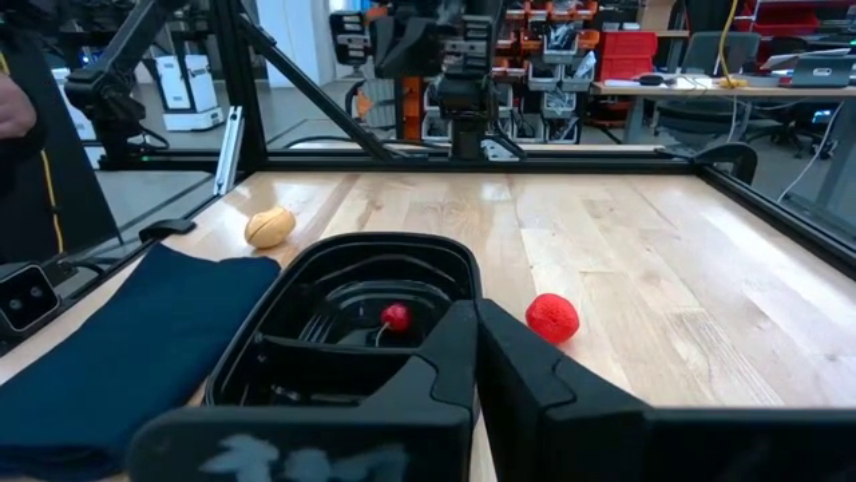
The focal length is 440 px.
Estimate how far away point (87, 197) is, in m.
1.999
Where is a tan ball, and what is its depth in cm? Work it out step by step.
Location: (272, 222)
Edges: (244, 236), (295, 220)
Apparent span = √((295 − 244)² + (236 − 220)²) = 53 px
Actual span ≈ 5.5 cm
Distance from the camera = focal length × actual span / apparent span = 440 × 5.5 / 53 = 45.7 cm
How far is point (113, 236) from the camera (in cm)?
214.5
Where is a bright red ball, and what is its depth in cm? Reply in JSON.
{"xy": [396, 316], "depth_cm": 33.7}
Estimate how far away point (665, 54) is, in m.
3.346
